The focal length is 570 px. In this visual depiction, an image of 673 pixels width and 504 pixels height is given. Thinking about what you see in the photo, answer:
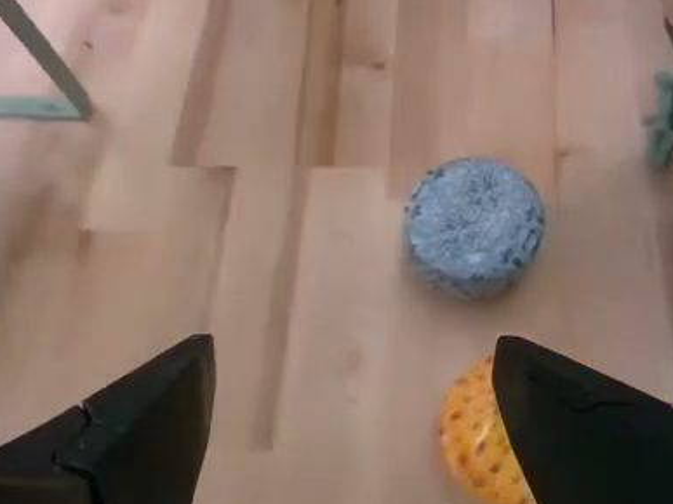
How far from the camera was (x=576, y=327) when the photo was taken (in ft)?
0.925

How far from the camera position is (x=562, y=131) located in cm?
32.7

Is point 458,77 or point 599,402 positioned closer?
point 599,402

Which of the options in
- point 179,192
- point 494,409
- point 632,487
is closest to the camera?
point 632,487

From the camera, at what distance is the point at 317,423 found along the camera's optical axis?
0.899 ft

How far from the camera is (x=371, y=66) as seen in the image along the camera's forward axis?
1.182ft

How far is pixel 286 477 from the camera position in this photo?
26.5 centimetres

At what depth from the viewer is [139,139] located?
35.6 centimetres

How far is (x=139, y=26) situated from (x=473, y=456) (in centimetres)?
35.7

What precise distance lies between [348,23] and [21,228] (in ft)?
0.816

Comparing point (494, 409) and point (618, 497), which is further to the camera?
point (494, 409)

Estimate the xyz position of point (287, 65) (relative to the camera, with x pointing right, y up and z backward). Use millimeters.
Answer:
(-32, 122, -369)

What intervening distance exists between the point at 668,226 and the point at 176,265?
0.264 m

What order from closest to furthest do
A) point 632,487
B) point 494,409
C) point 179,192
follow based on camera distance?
1. point 632,487
2. point 494,409
3. point 179,192

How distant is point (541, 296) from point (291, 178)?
0.153 meters

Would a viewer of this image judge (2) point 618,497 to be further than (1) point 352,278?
No

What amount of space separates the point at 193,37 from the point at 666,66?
299 mm

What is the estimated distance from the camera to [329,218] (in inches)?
12.59

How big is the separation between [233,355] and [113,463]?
0.234 m

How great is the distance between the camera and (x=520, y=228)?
260 millimetres

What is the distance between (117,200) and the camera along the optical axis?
33.9 cm

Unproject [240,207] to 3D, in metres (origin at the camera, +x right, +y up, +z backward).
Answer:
(-0.056, 0.026, -0.328)

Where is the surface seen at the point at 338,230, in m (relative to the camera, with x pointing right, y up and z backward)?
(0.000, 0.012, -0.316)
